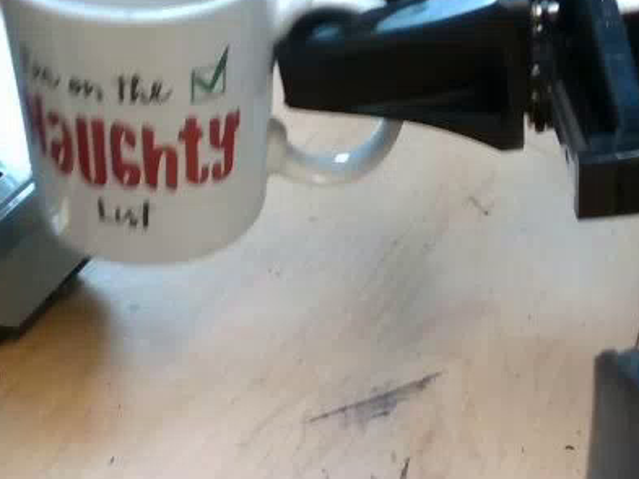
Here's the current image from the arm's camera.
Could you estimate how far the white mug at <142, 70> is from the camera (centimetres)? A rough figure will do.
26
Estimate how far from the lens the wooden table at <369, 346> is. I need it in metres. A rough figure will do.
0.45
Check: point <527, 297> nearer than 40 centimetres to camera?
No.
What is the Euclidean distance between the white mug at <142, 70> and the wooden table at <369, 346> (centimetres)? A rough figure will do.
22
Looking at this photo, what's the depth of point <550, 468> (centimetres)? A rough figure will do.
41
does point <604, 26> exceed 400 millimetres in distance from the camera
No.
